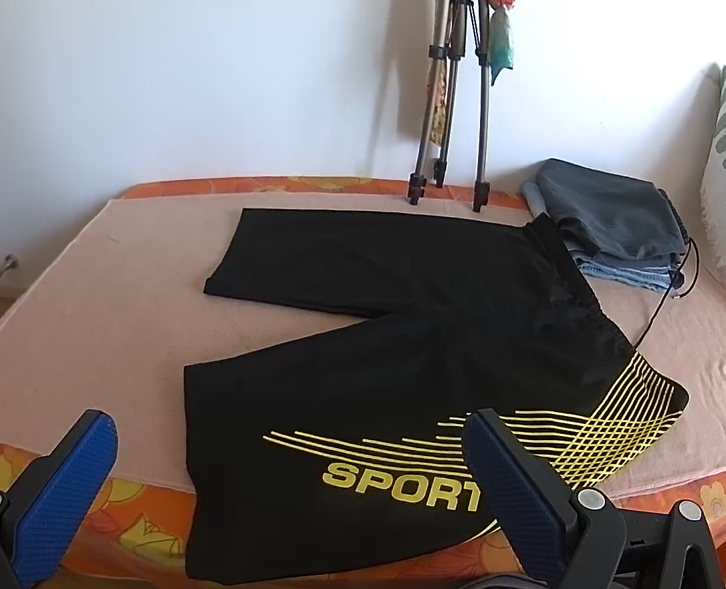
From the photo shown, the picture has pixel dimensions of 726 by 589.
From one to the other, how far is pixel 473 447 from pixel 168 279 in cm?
44.2

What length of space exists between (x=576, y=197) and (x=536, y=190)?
90 mm

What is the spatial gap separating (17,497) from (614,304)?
598 millimetres

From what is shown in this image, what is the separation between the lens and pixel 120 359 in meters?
0.349

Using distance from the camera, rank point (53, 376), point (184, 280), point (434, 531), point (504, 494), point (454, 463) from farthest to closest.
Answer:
point (184, 280)
point (53, 376)
point (454, 463)
point (434, 531)
point (504, 494)

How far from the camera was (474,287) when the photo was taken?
465mm

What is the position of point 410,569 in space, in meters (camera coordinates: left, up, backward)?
(-0.039, -0.180, -0.227)

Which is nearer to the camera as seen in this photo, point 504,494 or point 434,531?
point 504,494

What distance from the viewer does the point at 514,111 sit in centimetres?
65.5

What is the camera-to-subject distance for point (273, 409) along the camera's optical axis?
31.2 cm

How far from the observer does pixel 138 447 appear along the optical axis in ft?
0.907

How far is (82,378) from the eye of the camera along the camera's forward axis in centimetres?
32.3

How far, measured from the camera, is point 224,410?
0.304 metres

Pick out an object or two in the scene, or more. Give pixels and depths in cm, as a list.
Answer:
- bed [84,317]: 39.0 cm

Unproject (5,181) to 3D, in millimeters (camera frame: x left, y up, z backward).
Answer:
(845, 281, -686)

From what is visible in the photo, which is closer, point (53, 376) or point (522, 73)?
point (53, 376)

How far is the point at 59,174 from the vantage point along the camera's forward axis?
2.281 ft

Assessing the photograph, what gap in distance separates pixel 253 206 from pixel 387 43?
0.353 m
